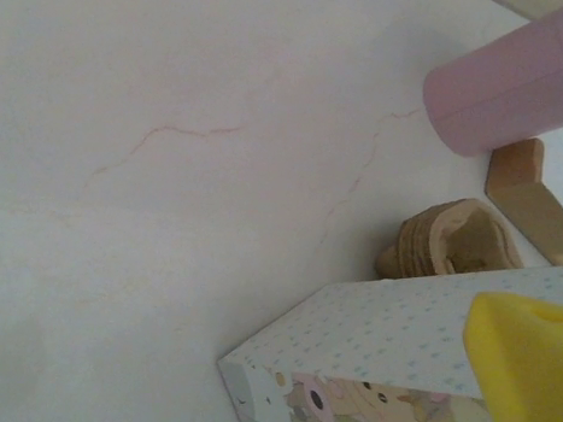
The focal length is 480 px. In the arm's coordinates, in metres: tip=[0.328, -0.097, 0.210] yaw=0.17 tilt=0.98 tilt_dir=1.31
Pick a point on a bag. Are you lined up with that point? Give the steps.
Bag: pixel (412, 336)
Where the gripper would land if lowered vertically: (31, 334)
Gap right in the image ≈ 0.136 m
Gap up in the image ≈ -0.003 m
Image right, in the arm's axes = (cos(yaw), sin(yaw)) = (cos(0.17), sin(0.17)) = (0.986, 0.169)
Image up, in the arm's axes = (-sin(yaw), cos(yaw)) = (-0.169, 0.986)
Move = gap right × image right + gap up × image up = 0.136 × (0.986, 0.169) + (-0.003) × (-0.169, 0.986) = (0.135, 0.020) m
New position = tip + move = (0.328, -0.097) + (0.135, 0.020) = (0.463, -0.077) m
Distance to move = √(0.135² + 0.020²) = 0.136 m
Lined up (within 0.02 m)? 0.136 ≥ 0.02, so no
